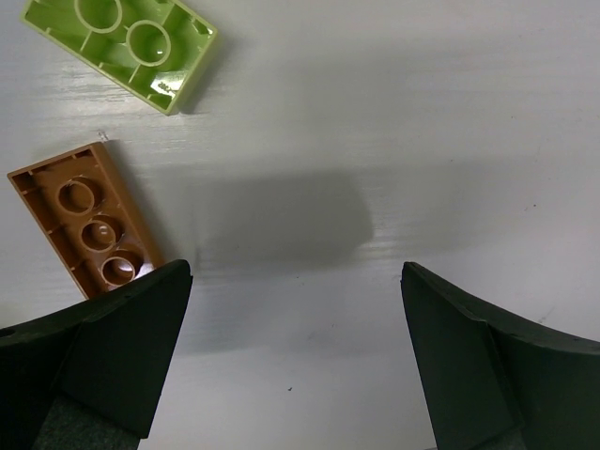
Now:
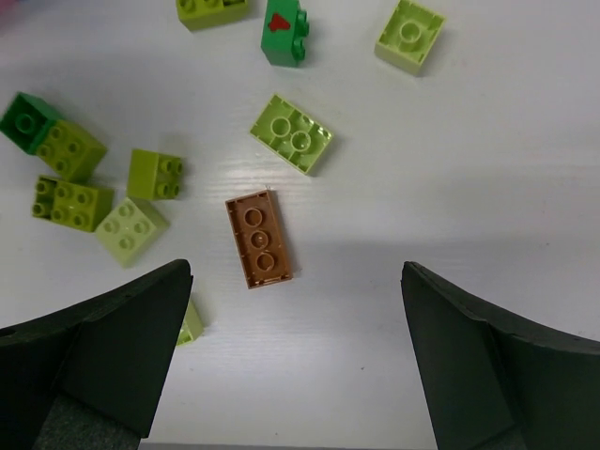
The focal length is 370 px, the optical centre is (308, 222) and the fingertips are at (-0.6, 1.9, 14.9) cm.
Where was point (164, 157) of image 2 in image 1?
out of view
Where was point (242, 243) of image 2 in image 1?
[69, 245]
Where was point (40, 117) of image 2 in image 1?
out of view
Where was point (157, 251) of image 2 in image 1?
out of view
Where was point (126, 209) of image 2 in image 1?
out of view
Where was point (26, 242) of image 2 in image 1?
out of view
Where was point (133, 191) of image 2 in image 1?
out of view
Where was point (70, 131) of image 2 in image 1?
out of view
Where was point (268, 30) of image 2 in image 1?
out of view
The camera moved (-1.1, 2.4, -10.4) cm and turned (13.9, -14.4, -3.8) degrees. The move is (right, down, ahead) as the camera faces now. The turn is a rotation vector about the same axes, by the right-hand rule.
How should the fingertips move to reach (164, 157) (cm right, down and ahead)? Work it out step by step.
In image 1: out of view, so can't triangulate
Depth by eye ≈ 24.4 cm
Right of the camera = (x - centre x) * depth / focal length = (164 - 308) * 24.4 / 370 = -9.5 cm
Down from the camera = (y - centre y) * depth / focal length = (157 - 222) * 24.4 / 370 = -4.3 cm
Offset = (right, down, depth) - fingertips = (-9.5, -4.3, 24.4) - (-0.6, 1.9, 14.9) = (-8.9, -6.2, 9.5) cm
Would closing now pinch that exact spot? no
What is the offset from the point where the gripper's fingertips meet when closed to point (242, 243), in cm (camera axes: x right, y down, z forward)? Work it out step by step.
In image 1: (69, 245)
Lens distortion: small
Corrected for the turn = (69, 245) rotated by (-13.9, 14.4, 3.8) degrees = (175, 318)
Parallax in y = 318 - 243 = 75 px
Pixels from centre = 318 - 222 = 96 px
Depth = (focal length * move down - pixels from centre * move ahead) / parallax = (370 * 2.4 - 96 * (-10.4)) / 75 = (888 - (-998.4)) / 75 = 1886.4 / 75 = 25.2 cm
Right of the camera = (x - centre x) * depth / focal length = (242 - 308) * 25.2 / 370 = -4.5 cm
Down from the camera = (y - centre y) * depth / focal length = (243 - 222) * 25.2 / 370 = 1.4 cm
Offset = (right, down, depth) - fingertips = (-4.5, 1.4, 25.2) - (-0.6, 1.9, 14.9) = (-3.9, -0.5, 10.3) cm
Would closing now pinch that exact spot? no
